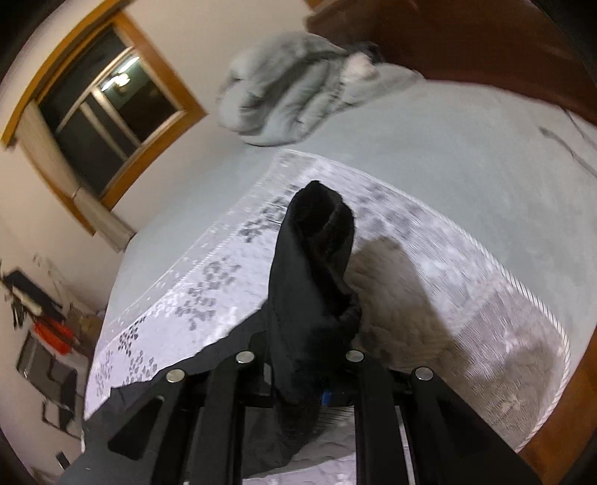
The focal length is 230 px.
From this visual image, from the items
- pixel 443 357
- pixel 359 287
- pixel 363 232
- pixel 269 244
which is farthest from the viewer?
pixel 269 244

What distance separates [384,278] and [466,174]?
23.1 centimetres

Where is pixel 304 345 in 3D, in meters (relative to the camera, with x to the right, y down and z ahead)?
(0.002, 0.030, 0.070)

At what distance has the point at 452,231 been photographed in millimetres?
240

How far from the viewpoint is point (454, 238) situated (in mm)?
233

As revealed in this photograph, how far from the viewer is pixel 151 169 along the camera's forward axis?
171.6 cm

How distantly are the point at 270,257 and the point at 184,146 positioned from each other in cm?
192.4

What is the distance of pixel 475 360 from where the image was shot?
149mm

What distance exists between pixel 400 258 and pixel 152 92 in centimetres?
240.5

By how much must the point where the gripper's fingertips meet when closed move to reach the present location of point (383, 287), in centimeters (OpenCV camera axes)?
(10.0, 0.4, 12.6)

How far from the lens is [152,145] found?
5.355 feet

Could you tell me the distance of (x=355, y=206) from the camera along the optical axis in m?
0.370

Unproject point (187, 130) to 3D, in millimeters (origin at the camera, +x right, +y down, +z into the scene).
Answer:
(-1018, -1133, 1684)

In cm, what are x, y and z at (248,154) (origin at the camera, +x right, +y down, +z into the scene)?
(-25.3, -50.7, 107.0)

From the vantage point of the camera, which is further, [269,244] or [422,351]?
[269,244]

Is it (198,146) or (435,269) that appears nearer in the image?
(435,269)

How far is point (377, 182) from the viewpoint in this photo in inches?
14.90

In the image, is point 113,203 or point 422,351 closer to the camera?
point 422,351

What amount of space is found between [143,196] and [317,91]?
6.230 ft

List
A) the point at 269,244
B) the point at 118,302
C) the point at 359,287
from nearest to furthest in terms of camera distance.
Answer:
the point at 359,287, the point at 269,244, the point at 118,302

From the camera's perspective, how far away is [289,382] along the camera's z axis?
0.232 feet

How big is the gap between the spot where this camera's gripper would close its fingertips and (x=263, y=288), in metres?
0.250

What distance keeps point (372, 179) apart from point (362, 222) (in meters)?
0.111

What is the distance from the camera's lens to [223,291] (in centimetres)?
43.6

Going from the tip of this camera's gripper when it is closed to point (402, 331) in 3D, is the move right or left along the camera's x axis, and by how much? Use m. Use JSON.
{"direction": "right", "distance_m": 0.107}

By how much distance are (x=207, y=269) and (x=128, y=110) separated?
2.134m

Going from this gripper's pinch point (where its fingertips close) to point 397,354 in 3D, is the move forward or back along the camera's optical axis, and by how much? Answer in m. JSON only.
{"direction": "forward", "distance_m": 0.070}
